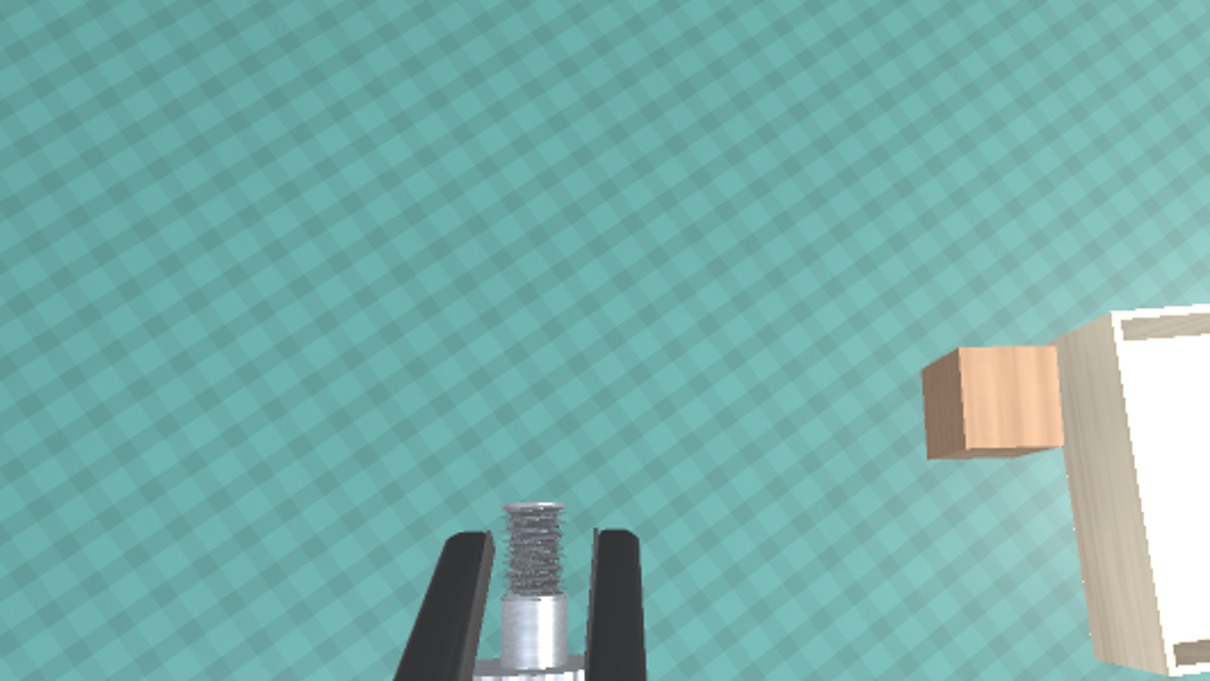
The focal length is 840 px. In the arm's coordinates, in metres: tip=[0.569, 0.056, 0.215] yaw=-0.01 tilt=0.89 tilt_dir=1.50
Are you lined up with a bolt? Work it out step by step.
Bolt: pixel (530, 641)
Spot straight below the gripper: (581, 544)
Gap right in the image ≈ -0.013 m
Gap up in the image ≈ -0.027 m
Image right, in the arm's axes = (cos(yaw), sin(yaw)) = (cos(-0.01), sin(-0.01)) = (1.000, -0.010)
Image up, in the arm's axes = (-sin(yaw), cos(yaw)) = (0.010, 1.000)
Move = gap right * image right + gap up * image up = -0.013 * (1.000, -0.010) + (-0.027) * (0.010, 1.000) = (-0.013, -0.027) m
Goal = tip + move = (0.569, 0.056) + (-0.013, -0.027) = (0.556, 0.029) m
Length of the move = sqrt((-0.013)^2 + (-0.027)^2) = 0.030 m
Lined up (within 0.02 m)? 0.030 >= 0.02, so no
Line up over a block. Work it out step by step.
Block: pixel (991, 403)
Spot straight below the gripper: (581, 544)
Gap right in the image ≈ 0.128 m
Gap up in the image ≈ 0.040 m
Image right, in the arm's axes = (cos(yaw), sin(yaw)) = (cos(-0.01), sin(-0.01)) = (1.000, -0.010)
Image up, in the arm's axes = (-sin(yaw), cos(yaw)) = (0.010, 1.000)
Move = gap right * image right + gap up * image up = 0.128 * (1.000, -0.010) + 0.040 * (0.010, 1.000) = (0.128, 0.039) m
Goal = tip + move = (0.569, 0.056) + (0.128, 0.039) = (0.697, 0.095) m
Length of the move = sqrt(0.128^2 + 0.039^2) = 0.134 m
Already lined up (within 0.02 m)? 0.134 >= 0.02, so no
